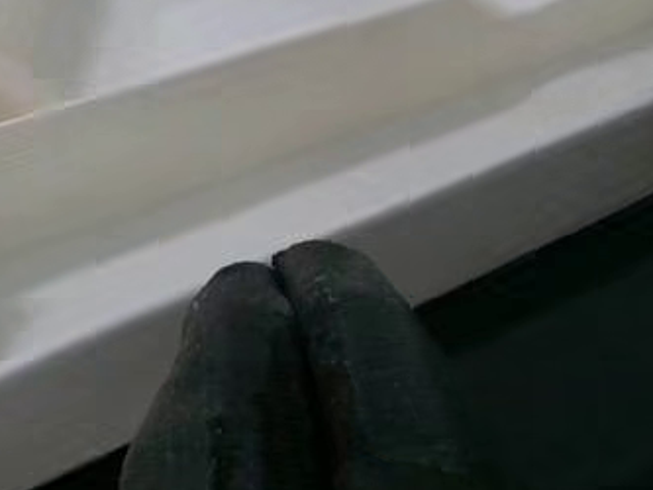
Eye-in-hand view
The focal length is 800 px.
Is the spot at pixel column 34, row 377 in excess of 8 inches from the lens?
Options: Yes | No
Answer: No
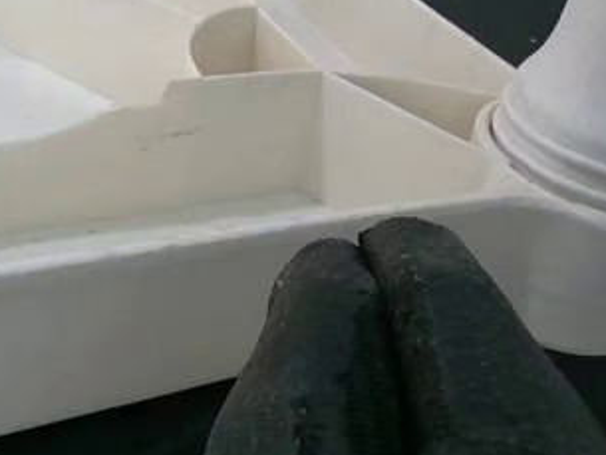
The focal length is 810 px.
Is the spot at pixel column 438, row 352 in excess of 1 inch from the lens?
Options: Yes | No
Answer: Yes
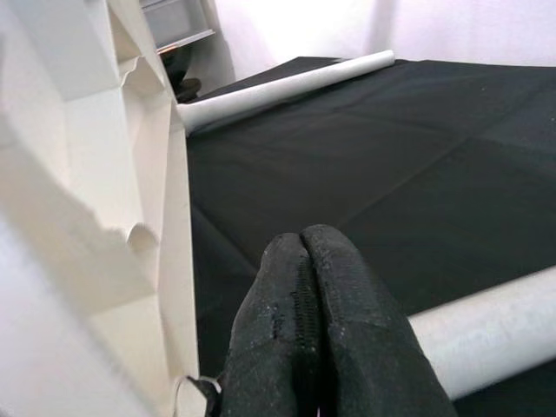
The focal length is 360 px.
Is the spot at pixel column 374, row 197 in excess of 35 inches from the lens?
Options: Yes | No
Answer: No
